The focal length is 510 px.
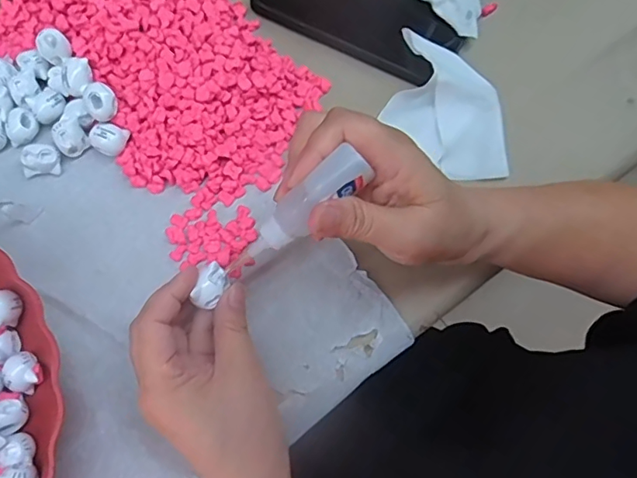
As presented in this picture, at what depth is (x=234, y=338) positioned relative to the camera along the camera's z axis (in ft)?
0.899

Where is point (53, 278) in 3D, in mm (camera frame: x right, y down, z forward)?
(-172, 26, 307)

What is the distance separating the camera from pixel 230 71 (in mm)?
350

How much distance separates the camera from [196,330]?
0.295 m

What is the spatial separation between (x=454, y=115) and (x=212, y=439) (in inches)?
10.83

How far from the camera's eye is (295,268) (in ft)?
1.096

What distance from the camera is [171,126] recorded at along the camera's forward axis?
0.338m

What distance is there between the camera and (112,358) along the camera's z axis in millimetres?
297

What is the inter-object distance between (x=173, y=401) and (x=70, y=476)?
92 millimetres

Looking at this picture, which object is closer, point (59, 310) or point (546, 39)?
point (59, 310)

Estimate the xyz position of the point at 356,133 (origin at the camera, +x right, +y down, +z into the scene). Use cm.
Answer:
(1.6, -5.1, 25.1)

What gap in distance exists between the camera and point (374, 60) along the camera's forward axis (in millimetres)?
404

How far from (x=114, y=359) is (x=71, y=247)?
8.3cm

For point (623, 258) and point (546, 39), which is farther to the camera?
point (546, 39)

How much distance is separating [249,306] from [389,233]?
0.365 ft

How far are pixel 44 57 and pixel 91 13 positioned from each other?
46mm

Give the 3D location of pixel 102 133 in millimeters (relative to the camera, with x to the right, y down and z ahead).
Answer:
(-148, -72, 330)

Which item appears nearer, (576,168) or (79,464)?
(79,464)

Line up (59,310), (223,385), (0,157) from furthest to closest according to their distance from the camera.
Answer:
(0,157)
(59,310)
(223,385)

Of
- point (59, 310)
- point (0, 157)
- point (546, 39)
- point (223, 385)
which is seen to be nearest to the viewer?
point (223, 385)

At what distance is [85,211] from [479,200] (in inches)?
9.79

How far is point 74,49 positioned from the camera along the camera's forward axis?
0.341 metres

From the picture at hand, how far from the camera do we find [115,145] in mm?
334
